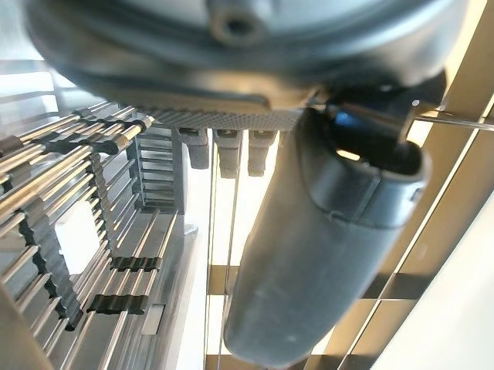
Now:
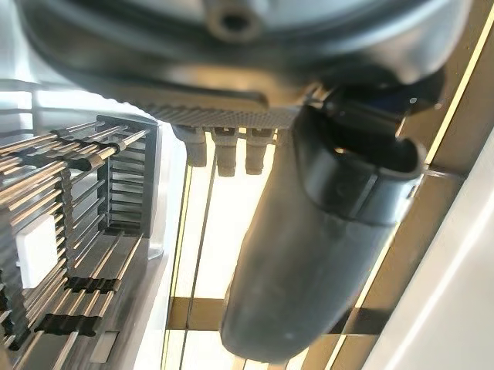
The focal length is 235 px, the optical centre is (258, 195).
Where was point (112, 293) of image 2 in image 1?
[155, 271]
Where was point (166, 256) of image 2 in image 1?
[201, 230]
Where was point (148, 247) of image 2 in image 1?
[184, 222]
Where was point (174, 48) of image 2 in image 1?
on the gripper
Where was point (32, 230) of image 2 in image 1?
[70, 218]
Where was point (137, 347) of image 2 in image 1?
[183, 318]
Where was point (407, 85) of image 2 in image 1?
on the gripper
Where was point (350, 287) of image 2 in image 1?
on the gripper
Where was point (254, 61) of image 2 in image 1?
on the gripper
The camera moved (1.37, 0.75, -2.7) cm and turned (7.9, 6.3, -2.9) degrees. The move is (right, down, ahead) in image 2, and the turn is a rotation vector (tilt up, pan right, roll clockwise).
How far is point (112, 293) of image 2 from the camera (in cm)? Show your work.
Match in image 1: (155, 271)
Lens distortion: small
With the camera's turn undone = (155, 271) rotated by (-7.9, -6.3, 2.9) degrees = (110, 308)
Parallax in y = 308 - 293 = 15 px
Pixels from centre = 308 - 195 = 113 px
Depth = (focal length * move down - pixels from centre * move ahead) / parallax = (235 * 0.75 - 113 * (-2.7)) / 15 = (176.25 - (-305.1)) / 15 = 481.35 / 15 = 32.1 cm
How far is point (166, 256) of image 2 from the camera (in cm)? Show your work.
Match in image 1: (201, 230)
Lens distortion: small
With the camera's turn undone = (201, 230) rotated by (-7.9, -6.3, 2.9) degrees = (168, 262)
Parallax in y = 262 - 256 = 6 px, too small to triangulate
Estimated depth ~ 51.1 cm
